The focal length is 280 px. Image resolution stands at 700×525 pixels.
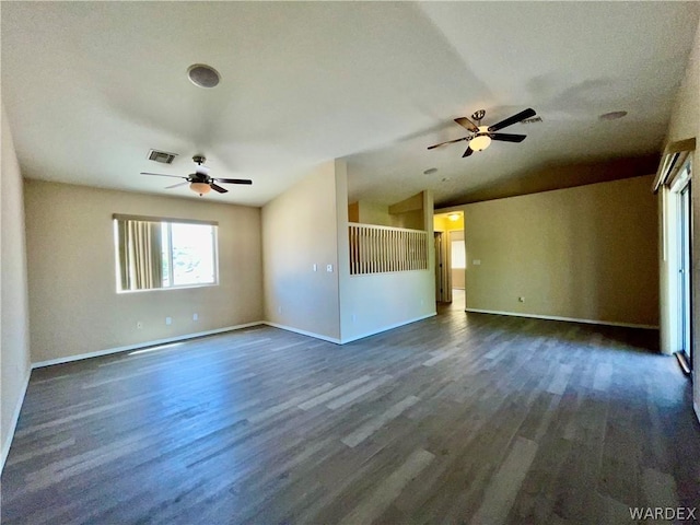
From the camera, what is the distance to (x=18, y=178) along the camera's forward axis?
10.7ft

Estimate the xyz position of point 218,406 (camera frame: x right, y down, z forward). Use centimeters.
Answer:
(-125, 136, 269)

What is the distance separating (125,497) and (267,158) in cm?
378

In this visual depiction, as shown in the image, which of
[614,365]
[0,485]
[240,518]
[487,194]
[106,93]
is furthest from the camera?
[487,194]

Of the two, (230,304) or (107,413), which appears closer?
(107,413)

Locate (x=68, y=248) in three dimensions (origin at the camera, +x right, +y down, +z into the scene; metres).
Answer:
(-4.13, -0.20, 4.16)

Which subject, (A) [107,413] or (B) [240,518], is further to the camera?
(A) [107,413]

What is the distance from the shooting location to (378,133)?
12.6 feet

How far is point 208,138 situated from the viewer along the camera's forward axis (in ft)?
11.1

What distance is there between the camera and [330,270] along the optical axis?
467 centimetres

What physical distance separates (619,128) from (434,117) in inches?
113

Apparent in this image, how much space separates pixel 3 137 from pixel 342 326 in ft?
13.8

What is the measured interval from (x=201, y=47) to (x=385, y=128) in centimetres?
223

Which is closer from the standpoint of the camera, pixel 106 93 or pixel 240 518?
pixel 240 518

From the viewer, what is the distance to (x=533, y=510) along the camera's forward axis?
1.48m

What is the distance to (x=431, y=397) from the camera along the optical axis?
9.02 ft

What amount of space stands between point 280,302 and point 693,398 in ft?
18.4

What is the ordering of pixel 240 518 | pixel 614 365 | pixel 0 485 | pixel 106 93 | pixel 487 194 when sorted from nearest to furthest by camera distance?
pixel 240 518, pixel 0 485, pixel 106 93, pixel 614 365, pixel 487 194

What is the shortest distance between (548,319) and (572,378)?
11.0 ft

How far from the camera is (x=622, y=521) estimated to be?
1.41m

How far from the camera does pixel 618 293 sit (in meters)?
5.27

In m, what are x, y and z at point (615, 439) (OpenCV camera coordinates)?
(1.92, 1.28, 2.06)

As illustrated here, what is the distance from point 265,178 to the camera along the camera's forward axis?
4824 millimetres
